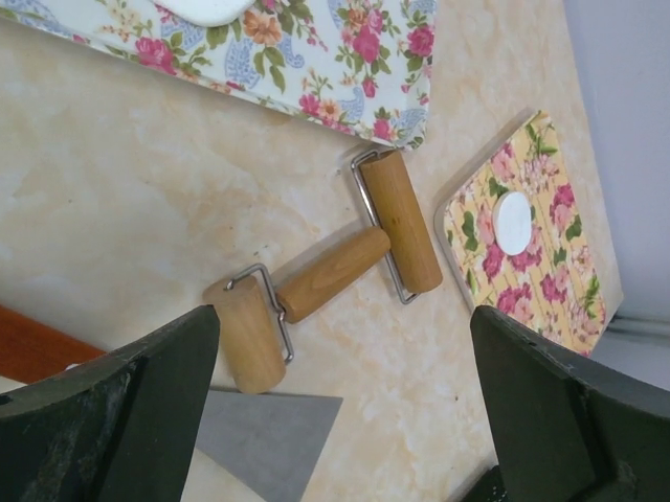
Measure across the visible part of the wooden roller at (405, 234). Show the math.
Actual size: about 10.5 cm
Edge pixels: (378, 157), (426, 291)
Apparent size = sqrt((426 - 378)^2 + (291 - 157)^2) = 142 px
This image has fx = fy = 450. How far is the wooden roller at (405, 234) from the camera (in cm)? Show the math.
Distance = focal length * actual size / apparent size = 450 * 10.5 / 142 = 33.3 cm
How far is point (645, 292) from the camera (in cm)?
63.9
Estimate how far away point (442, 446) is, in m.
0.395
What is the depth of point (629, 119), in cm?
53.9
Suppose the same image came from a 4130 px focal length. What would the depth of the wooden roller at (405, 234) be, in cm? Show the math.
Distance = focal length * actual size / apparent size = 4130 * 10.5 / 142 = 305.4 cm
